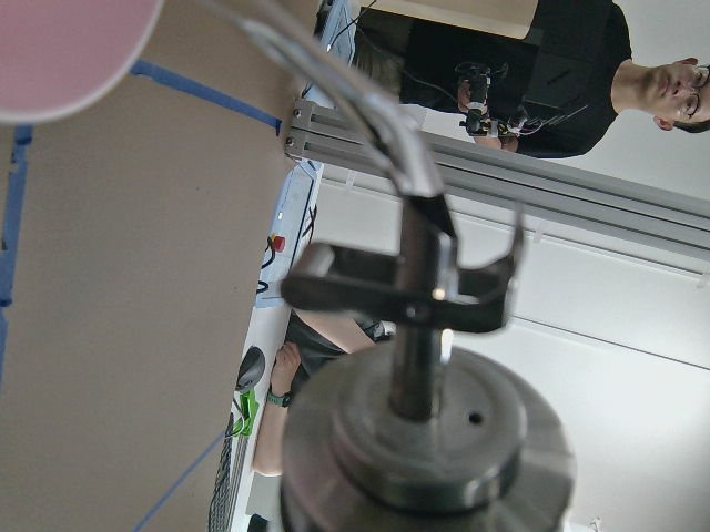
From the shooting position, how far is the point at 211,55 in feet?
1.245

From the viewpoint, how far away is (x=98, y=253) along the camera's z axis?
1.015 ft

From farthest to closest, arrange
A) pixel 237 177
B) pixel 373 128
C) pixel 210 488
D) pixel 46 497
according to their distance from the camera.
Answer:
pixel 210 488 → pixel 237 177 → pixel 46 497 → pixel 373 128

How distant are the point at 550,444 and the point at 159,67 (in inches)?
11.85

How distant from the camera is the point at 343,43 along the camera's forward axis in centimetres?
104.4

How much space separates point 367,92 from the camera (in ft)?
0.563

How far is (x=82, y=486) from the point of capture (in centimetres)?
36.3

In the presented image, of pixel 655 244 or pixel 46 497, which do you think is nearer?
pixel 46 497

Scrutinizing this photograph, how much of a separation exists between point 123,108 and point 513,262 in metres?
0.238

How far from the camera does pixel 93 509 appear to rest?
0.389m

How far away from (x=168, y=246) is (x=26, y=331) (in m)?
0.139

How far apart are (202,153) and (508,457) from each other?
33.5cm

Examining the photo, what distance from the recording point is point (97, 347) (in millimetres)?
335

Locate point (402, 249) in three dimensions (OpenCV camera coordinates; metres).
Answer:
(0.015, -0.005, 0.165)

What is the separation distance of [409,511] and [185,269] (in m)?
0.333

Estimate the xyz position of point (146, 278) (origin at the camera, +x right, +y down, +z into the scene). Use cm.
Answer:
(-15.3, 1.1, 37.4)

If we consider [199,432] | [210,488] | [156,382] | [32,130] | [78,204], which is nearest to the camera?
[32,130]

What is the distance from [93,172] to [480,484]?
254mm

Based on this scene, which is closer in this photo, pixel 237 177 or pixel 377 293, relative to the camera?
pixel 377 293

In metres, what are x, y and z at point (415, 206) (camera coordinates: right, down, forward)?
(0.018, -0.018, 0.157)

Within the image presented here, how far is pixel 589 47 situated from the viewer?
1182mm

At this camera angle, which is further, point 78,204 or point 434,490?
point 78,204

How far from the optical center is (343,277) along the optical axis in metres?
0.172
